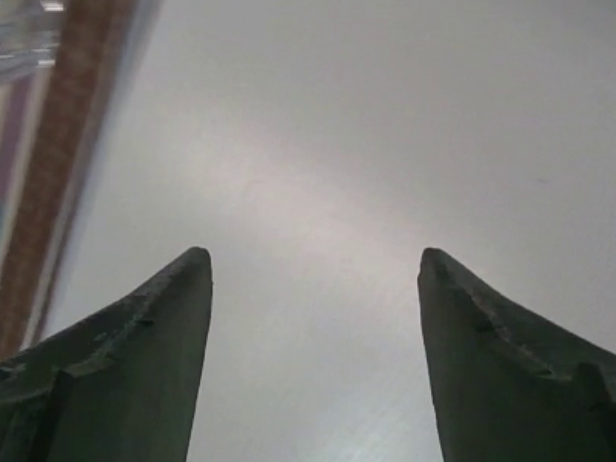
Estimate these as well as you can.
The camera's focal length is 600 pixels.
The difference in camera distance, the surface at (374, 324) minus the surface at (185, 321), is 0.145 m.
Measured from the camera, the surface at (51, 371) is 0.078 m away.
Seen from the camera, the surface at (196, 433) lies at a depth of 0.337 m.
The depth gap between the surface at (582, 324) and the farther surface at (318, 411) is 0.068 m.
From the lens, the surface at (362, 361) is about 0.275 m away.
